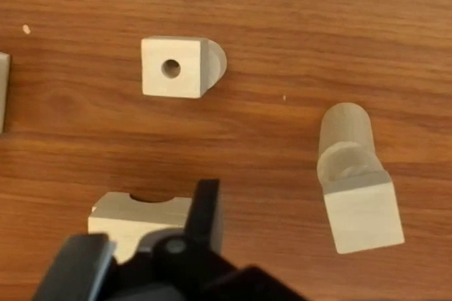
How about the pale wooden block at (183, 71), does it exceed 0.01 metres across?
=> Yep
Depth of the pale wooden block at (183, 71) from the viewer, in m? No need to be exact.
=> 0.25 metres
